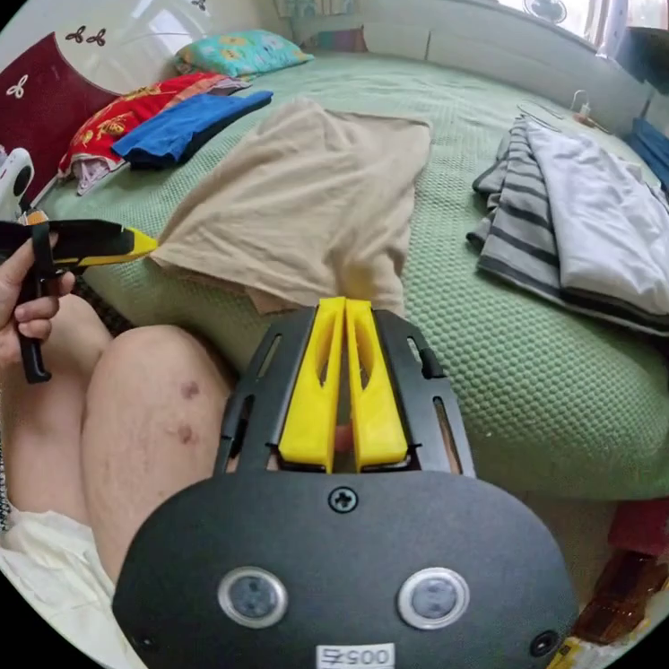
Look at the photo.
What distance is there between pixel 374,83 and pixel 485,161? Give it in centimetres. approx 42.8 centimetres
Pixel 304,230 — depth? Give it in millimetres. I'd say 196 millimetres.
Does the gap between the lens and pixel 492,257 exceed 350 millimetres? No.
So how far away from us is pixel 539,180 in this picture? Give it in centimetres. The camera is 16.5 centimetres from pixel 539,180.
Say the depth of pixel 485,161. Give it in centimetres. Its depth is about 23.8 centimetres.
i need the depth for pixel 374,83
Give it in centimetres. Its depth is about 40.6 centimetres.
